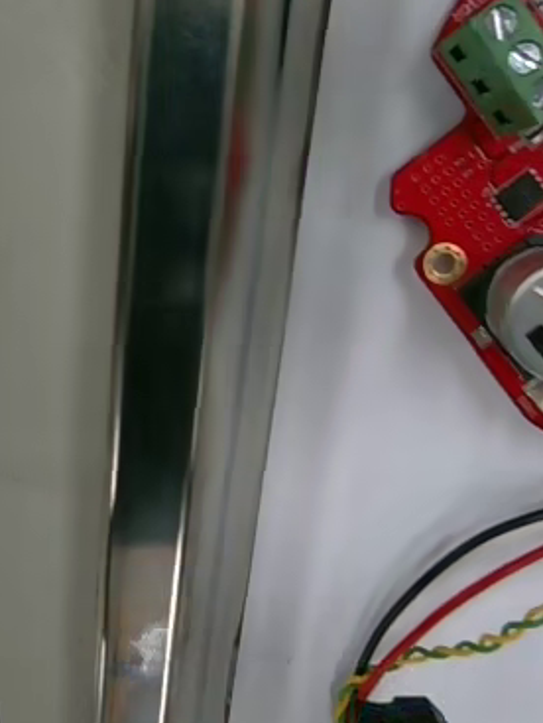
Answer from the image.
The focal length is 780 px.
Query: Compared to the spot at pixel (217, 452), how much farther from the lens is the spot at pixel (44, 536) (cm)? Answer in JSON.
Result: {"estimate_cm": 3.5}
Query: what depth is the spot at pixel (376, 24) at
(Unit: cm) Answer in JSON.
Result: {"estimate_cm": 10.8}
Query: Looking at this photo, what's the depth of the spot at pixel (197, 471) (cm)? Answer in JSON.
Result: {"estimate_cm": 10.2}
